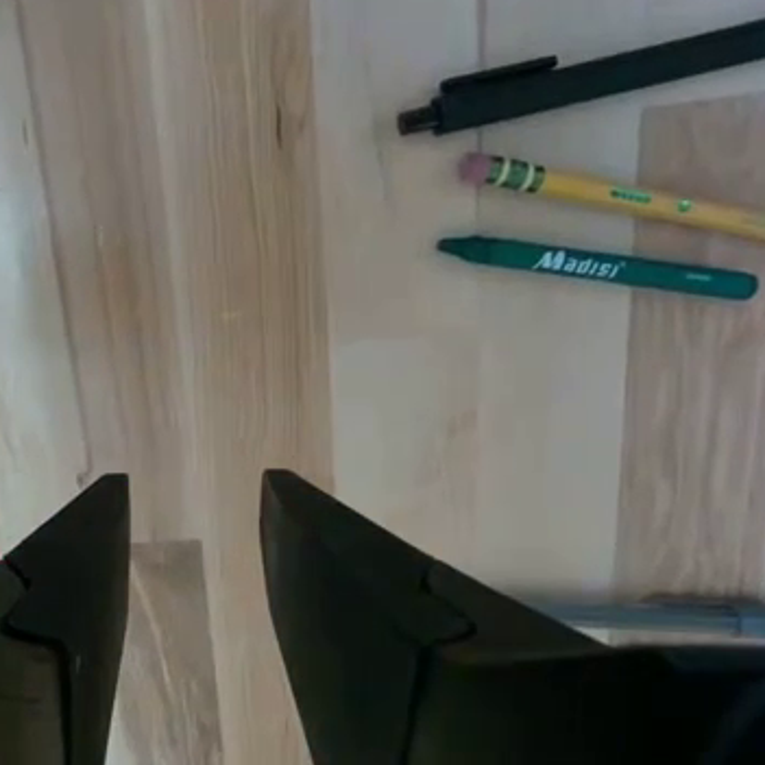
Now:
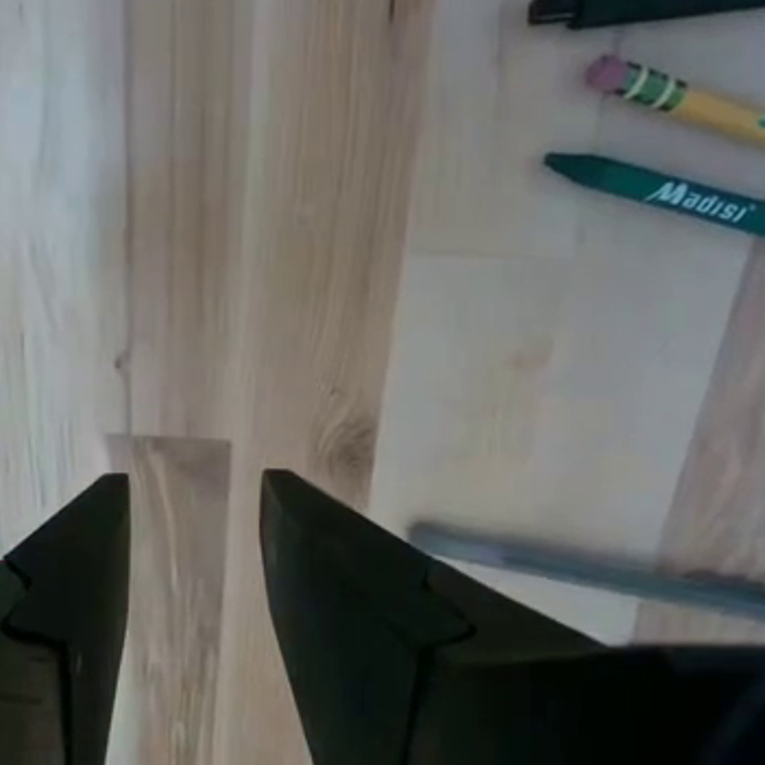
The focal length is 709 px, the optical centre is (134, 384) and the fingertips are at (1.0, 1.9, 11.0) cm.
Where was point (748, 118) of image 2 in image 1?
[601, 191]
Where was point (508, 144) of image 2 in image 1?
[403, 236]
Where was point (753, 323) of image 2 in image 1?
[648, 362]
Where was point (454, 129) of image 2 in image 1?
[353, 230]
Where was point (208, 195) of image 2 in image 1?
[140, 313]
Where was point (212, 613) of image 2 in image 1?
[209, 708]
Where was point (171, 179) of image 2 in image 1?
[103, 303]
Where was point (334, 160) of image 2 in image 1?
[251, 269]
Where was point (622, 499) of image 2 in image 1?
[569, 536]
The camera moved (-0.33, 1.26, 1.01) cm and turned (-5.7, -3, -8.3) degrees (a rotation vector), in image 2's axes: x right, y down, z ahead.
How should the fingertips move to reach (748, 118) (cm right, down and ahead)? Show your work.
In image 1: (601, 191)
Lens distortion: small
With the camera's turn undone = (601, 191) rotated by (5.7, 3, 8.3) degrees = (701, 182)
Shift in y = 182 - 118 = 64 px
Pixels from centre = 182 - 384 = -202 px
Depth = (focal length × move down - pixels from centre × move ahead) / shift = (709 × 1.26 - (-202) × 1.01) / 64 = (893.34 - (-204.02)) / 64 = 1097.36 / 64 = 17.1 cm
Right of the camera ≈ 15.0 cm
Down from the camera ≈ -6.5 cm
Offset = (right, down, depth) - fingertips = (15.0, -6.5, 17.1) - (1.0, 1.9, 11.0) = (14.0, -8.4, 6.1) cm
Between the fingers? no
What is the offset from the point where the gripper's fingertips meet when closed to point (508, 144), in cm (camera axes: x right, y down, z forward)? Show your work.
In image 1: (403, 236)
Lens distortion: small
With the camera's turn undone = (403, 236) rotated by (5.7, 3, 8.3) degrees = (478, 202)
Shift in y = 202 - 144 = 58 px
Pixels from centre = 202 - 384 = -182 px
Depth = (focal length × move down - pixels from centre × move ahead) / shift = (709 × 1.26 - (-182) × 1.01) / 58 = (893.34 - (-183.82)) / 58 = 1077.16 / 58 = 18.6 cm
Right of the camera ≈ 10.0 cm
Down from the camera ≈ -6.4 cm
Offset = (right, down, depth) - fingertips = (10.0, -6.4, 18.6) - (1.0, 1.9, 11.0) = (9.0, -8.3, 7.6) cm
Between the fingers? no
